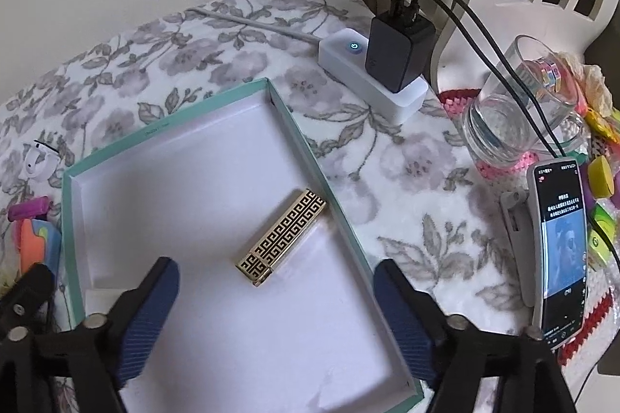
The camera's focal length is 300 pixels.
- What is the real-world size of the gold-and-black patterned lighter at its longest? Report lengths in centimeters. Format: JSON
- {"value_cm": 7.9}
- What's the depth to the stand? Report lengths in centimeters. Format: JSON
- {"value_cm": 19.1}
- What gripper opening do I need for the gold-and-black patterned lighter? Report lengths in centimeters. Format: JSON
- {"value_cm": 2.2}
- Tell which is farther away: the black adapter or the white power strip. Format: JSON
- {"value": "white power strip"}
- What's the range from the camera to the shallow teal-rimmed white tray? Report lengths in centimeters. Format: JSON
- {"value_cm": 24.4}
